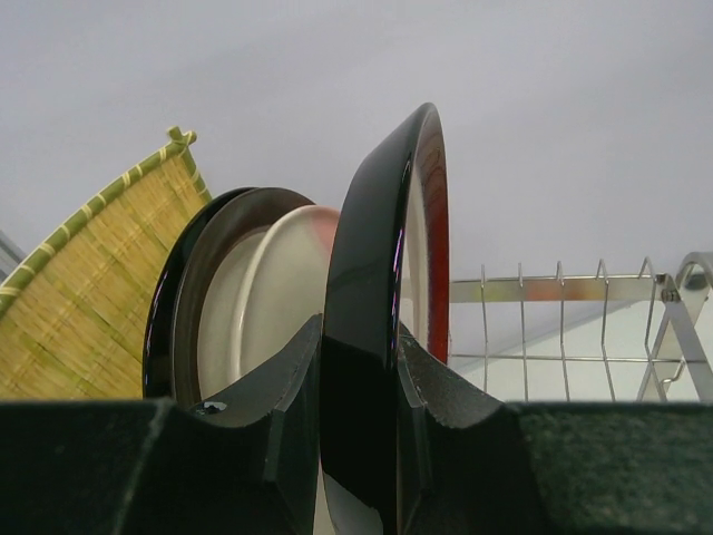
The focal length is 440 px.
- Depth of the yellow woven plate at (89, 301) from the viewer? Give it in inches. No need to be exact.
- ~10 inches
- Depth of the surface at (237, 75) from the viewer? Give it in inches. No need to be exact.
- ~15 inches
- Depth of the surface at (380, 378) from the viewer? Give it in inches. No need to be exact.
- ~4 inches
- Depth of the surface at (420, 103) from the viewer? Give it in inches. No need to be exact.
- ~18 inches
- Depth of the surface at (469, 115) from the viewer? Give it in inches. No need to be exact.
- ~19 inches
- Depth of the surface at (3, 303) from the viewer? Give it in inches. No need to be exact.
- ~8 inches
